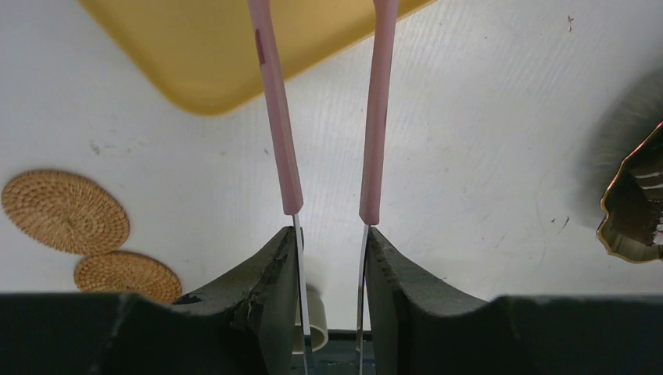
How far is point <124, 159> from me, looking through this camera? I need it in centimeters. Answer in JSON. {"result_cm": 27.2}
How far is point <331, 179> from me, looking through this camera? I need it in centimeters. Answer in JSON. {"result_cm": 29.9}
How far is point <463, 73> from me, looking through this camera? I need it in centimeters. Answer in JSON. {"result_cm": 24.8}
